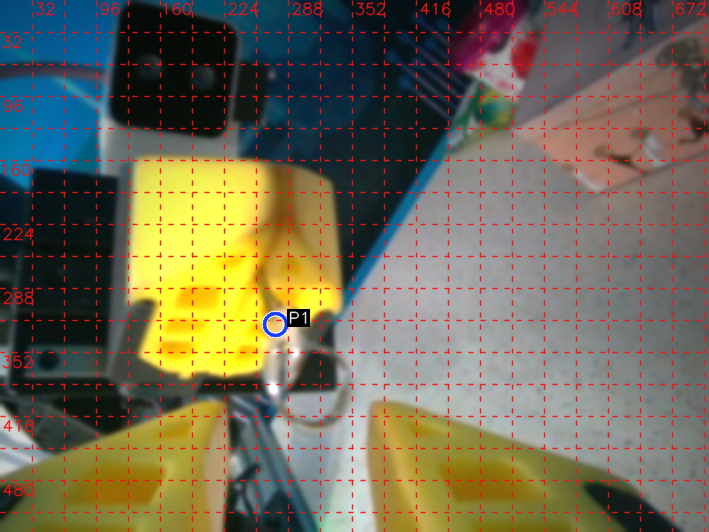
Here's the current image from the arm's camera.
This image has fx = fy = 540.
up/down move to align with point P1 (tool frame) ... Up: 1.2 cm.
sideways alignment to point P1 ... Left: 0.4 cm.
